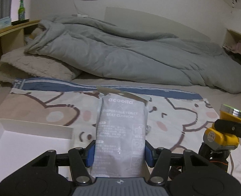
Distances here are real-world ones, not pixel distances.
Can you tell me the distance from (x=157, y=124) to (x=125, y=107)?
298 mm

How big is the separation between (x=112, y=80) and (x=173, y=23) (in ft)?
2.95

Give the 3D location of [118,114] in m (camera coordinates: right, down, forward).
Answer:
(-0.002, 0.020, 0.155)

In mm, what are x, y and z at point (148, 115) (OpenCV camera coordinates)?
(102, 62, 445)

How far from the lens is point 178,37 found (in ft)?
3.14

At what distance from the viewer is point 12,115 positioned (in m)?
0.33

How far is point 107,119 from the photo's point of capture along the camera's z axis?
0.15m

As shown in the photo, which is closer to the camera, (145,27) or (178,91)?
(178,91)

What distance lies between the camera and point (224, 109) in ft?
0.51

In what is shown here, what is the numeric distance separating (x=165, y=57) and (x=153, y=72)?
14.4 centimetres

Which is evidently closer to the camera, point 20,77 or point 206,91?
point 20,77

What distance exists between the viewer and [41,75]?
472mm

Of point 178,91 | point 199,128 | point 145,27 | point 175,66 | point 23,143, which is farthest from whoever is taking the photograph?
point 145,27

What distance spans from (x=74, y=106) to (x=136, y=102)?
1.059 ft

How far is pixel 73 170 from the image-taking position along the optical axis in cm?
6.4

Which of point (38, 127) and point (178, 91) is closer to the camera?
point (38, 127)

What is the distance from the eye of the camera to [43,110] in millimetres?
393

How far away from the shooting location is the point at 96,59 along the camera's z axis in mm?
591

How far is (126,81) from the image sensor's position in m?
0.66

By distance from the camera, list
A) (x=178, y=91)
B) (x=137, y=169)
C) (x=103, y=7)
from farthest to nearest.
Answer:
(x=103, y=7) > (x=178, y=91) > (x=137, y=169)

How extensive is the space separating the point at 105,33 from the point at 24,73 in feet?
1.76

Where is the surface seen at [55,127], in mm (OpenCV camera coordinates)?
(-176, 76, 304)

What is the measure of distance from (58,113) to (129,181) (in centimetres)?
40.5
